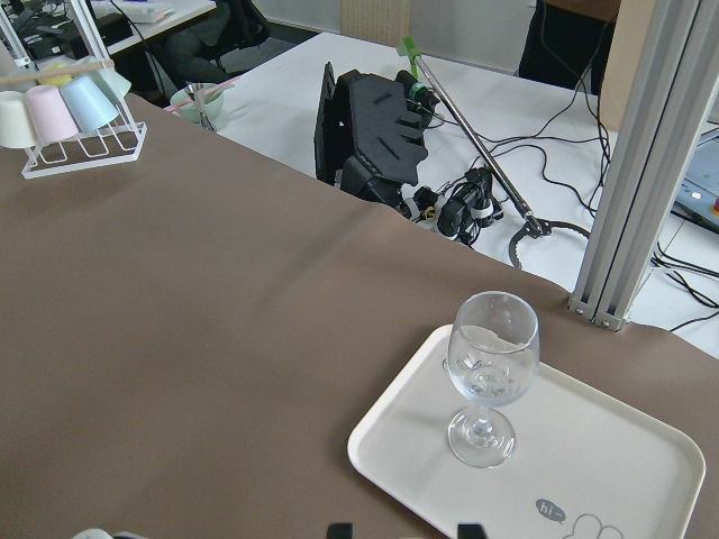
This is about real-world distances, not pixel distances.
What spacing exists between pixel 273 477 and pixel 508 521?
0.240 metres

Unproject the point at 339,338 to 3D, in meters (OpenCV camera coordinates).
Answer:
(-0.027, 0.091, 0.670)

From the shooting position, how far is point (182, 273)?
788mm

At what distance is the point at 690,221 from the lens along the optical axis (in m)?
0.896

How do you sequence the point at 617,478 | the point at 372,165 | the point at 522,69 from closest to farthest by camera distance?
the point at 617,478, the point at 372,165, the point at 522,69

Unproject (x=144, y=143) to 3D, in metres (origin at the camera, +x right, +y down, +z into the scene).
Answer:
(-0.451, -0.260, 1.081)

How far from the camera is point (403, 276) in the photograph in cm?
73.5

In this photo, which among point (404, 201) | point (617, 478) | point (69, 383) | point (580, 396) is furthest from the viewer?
point (404, 201)

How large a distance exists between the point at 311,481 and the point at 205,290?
1.105 ft

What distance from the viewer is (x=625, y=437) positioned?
53.8 centimetres

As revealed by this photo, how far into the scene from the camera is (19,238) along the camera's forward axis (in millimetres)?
893

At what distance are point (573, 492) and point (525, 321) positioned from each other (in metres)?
0.207

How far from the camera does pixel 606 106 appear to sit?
3.578 feet

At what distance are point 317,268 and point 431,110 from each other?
0.572 meters

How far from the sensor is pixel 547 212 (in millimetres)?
953

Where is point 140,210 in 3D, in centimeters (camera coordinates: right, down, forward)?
(-38.7, -10.1, 91.5)

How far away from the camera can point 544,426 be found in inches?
21.90

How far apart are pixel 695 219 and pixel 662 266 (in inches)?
5.61

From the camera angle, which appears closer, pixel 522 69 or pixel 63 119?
pixel 63 119

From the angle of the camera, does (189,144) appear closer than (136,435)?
No

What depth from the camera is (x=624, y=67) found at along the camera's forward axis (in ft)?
3.363

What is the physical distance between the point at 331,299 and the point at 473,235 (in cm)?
31.9
